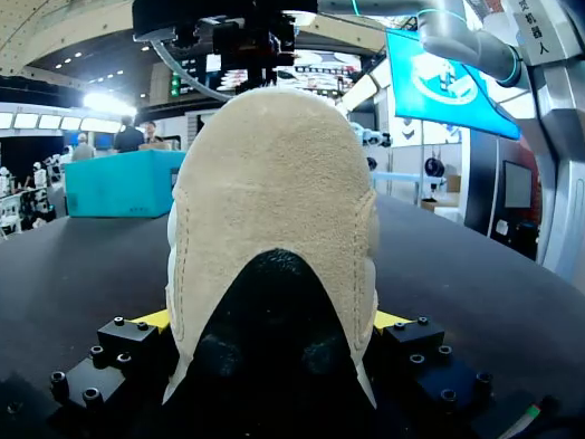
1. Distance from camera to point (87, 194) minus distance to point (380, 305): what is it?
8.8 in farther.
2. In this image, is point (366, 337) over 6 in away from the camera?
no
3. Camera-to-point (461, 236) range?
It's roughly 13.7 in from the lens.
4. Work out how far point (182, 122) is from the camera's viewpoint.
It's 236.7 in away.
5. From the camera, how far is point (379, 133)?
Its depth is about 112.4 in.
